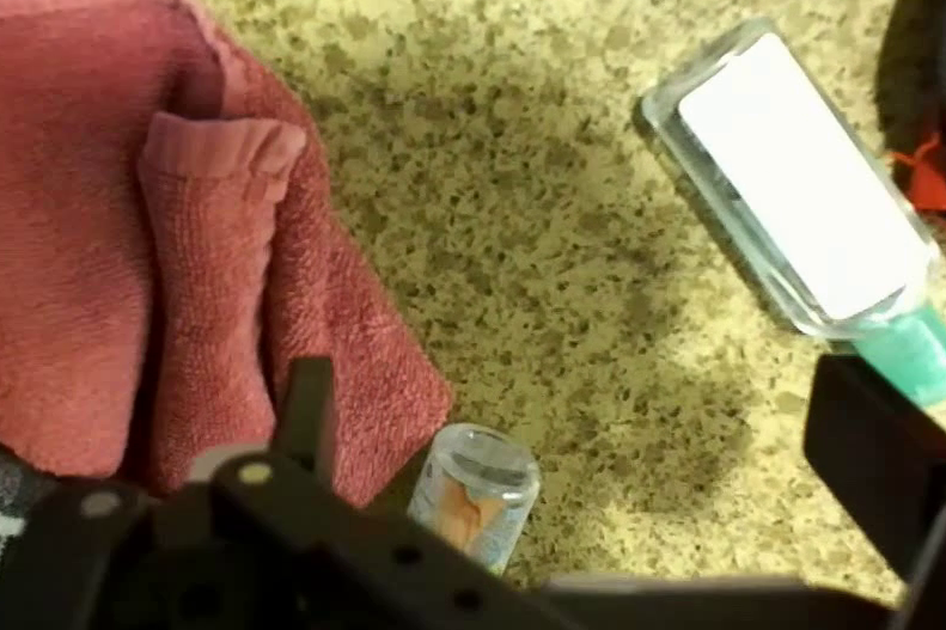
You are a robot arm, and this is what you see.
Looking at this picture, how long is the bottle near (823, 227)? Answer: 4.5 inches or so.
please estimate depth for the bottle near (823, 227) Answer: I'd say 8.9 inches.
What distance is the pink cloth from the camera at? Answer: Close to 8.5 inches.
